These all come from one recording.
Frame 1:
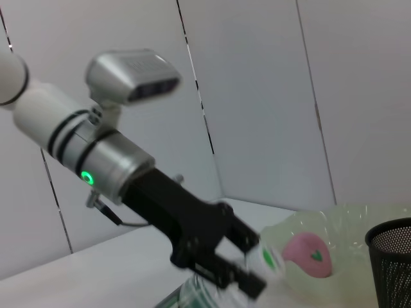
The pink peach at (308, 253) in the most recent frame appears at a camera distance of 49.3 cm.
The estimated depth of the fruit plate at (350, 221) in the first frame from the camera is 59.5 cm.
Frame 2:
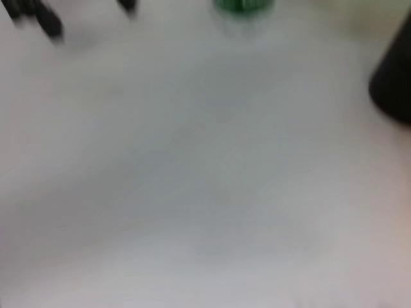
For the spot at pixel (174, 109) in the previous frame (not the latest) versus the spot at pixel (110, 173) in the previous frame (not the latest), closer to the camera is the spot at pixel (110, 173) in the previous frame (not the latest).
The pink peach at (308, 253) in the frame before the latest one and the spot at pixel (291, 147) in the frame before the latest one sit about 31.6 cm from each other.
